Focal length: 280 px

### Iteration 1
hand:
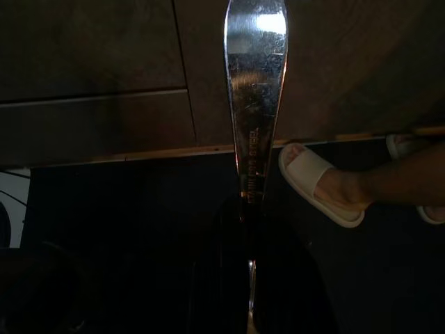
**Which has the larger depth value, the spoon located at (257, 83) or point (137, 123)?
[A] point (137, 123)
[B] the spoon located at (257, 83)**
A

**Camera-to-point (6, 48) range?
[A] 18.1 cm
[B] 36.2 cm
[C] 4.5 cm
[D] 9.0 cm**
B

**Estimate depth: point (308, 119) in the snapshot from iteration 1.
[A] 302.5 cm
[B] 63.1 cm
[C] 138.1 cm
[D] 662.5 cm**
B

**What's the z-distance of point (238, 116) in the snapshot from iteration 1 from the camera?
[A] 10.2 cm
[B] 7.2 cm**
B


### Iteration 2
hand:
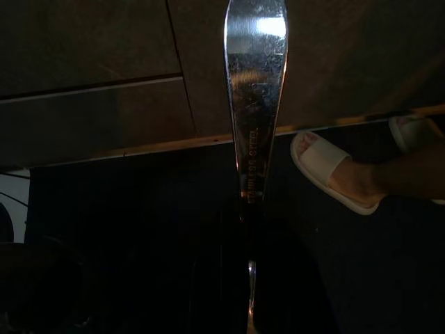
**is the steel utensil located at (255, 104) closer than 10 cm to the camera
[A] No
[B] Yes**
B


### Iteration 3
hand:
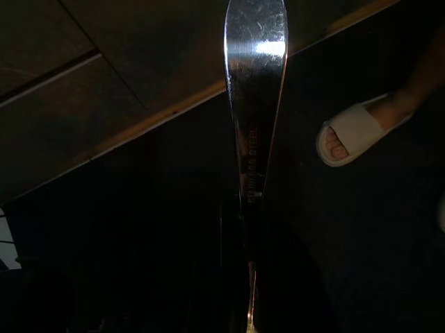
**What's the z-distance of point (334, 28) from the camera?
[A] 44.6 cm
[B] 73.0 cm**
B

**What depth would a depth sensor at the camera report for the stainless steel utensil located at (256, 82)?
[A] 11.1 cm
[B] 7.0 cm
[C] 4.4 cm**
B

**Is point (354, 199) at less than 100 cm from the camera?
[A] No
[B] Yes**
B

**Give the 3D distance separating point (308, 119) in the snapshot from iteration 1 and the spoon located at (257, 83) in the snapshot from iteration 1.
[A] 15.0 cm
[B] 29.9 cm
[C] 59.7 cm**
C

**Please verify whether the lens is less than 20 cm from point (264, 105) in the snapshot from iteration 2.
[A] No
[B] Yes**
B


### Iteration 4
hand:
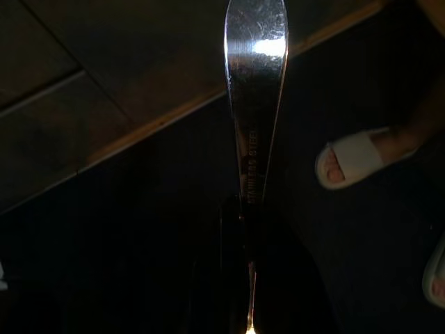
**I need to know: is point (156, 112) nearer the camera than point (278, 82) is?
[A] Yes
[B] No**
B

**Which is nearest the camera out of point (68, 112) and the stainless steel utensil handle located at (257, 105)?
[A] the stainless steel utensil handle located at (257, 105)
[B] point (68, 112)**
A

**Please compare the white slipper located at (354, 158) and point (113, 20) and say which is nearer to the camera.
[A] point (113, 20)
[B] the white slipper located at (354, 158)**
A

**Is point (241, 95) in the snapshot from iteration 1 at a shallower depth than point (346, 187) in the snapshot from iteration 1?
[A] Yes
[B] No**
A


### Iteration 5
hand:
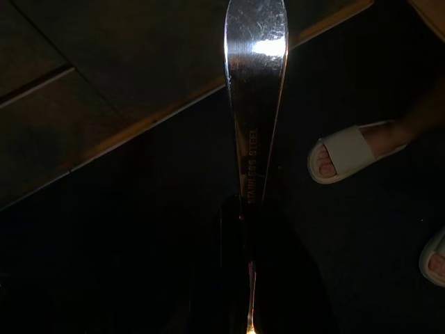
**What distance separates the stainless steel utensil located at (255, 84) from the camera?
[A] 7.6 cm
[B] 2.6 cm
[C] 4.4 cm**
A

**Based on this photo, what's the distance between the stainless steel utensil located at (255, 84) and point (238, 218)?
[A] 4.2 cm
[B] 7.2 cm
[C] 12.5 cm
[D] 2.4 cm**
A

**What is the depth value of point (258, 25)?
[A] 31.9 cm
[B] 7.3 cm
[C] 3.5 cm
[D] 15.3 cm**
B

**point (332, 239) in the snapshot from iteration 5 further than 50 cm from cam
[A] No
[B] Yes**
B

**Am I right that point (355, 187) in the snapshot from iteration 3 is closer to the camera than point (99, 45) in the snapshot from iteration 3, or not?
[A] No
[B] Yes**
A


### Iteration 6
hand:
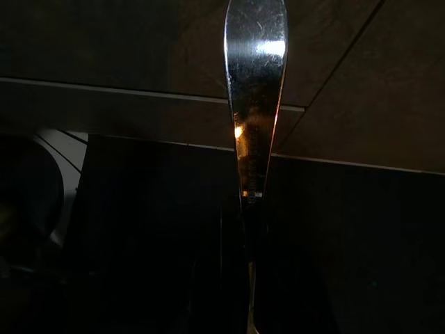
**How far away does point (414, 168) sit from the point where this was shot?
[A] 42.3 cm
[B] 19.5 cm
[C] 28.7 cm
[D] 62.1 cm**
D

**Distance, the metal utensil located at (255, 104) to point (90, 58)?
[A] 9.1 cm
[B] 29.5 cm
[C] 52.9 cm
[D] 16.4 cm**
B

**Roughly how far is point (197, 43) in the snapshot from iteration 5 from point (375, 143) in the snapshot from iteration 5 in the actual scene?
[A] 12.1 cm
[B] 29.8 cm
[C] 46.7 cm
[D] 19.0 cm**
C

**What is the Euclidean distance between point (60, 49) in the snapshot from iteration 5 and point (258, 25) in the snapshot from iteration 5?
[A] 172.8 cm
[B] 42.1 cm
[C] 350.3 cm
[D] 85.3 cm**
B

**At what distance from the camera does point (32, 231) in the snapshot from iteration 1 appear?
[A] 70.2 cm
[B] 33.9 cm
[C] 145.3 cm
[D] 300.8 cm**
A

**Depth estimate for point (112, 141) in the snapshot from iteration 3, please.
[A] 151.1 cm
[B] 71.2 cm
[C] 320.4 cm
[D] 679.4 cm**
B

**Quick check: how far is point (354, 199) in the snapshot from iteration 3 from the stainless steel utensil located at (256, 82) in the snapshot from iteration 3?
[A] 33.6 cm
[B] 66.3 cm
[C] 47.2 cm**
B

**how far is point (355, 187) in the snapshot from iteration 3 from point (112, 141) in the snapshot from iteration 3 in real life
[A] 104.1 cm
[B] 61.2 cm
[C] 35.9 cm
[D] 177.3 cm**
B

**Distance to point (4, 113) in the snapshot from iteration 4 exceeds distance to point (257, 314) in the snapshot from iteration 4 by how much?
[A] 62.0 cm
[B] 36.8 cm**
B

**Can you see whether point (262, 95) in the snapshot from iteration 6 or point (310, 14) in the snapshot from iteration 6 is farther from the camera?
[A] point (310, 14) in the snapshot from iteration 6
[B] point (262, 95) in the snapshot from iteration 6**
A

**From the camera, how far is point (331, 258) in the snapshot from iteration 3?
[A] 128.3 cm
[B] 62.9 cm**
B

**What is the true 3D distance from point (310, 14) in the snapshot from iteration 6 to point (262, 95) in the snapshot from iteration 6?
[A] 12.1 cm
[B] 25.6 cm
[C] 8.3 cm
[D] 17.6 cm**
D

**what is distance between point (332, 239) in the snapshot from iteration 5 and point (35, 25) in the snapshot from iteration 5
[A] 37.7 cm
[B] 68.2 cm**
B

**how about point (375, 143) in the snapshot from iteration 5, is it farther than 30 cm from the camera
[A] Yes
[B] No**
A

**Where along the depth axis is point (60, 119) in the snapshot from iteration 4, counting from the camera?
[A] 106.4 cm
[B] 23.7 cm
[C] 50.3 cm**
C

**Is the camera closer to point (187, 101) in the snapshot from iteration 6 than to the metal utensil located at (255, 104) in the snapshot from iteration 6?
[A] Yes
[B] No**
B

